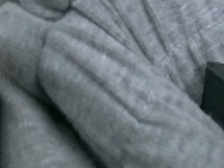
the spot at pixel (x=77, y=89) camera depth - 85mm
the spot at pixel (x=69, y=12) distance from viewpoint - 93mm
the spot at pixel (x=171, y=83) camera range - 96mm
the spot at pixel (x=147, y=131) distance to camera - 81mm
